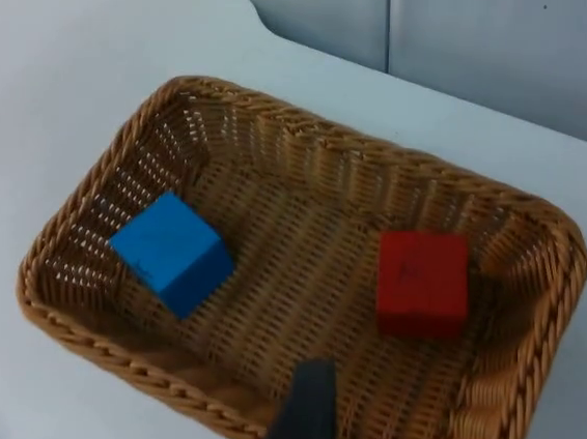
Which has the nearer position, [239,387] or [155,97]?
[239,387]

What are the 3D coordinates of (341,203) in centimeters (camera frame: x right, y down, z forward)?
(3.3, -1.1, 42.6)

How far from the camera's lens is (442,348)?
14.90 inches

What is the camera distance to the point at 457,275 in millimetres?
344

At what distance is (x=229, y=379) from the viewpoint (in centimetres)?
38.2

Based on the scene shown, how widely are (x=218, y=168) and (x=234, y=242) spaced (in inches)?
2.41

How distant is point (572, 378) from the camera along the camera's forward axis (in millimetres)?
373

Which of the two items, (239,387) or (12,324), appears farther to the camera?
(12,324)

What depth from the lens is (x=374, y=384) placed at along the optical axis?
1.236 ft

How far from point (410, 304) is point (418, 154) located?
9.5 centimetres

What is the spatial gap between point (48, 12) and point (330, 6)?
0.821ft

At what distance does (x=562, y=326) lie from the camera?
323 millimetres

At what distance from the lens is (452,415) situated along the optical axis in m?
0.358

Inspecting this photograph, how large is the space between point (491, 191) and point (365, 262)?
0.093m

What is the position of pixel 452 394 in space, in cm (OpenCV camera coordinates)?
(9.3, 10.3, 36.6)

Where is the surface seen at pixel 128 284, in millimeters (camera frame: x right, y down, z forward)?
(-110, 43, 424)

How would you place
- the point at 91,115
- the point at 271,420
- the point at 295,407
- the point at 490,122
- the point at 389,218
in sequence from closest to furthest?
the point at 295,407 < the point at 271,420 < the point at 389,218 < the point at 490,122 < the point at 91,115

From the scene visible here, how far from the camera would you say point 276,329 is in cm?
40.0

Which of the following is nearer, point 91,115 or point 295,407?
point 295,407

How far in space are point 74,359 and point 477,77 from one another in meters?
0.355

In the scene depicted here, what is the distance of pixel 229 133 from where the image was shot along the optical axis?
0.444 meters

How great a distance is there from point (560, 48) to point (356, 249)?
0.630 feet

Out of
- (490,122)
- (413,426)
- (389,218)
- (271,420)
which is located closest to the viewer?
(271,420)
